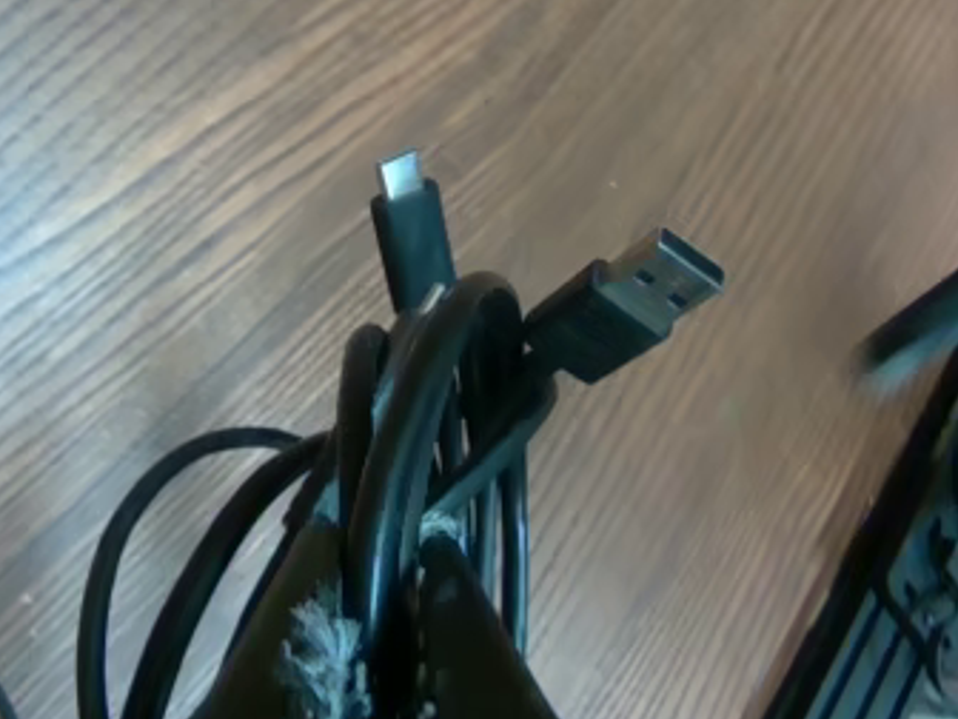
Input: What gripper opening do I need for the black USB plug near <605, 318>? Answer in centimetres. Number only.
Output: 1.4
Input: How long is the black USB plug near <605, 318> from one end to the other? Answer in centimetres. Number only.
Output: 2.7
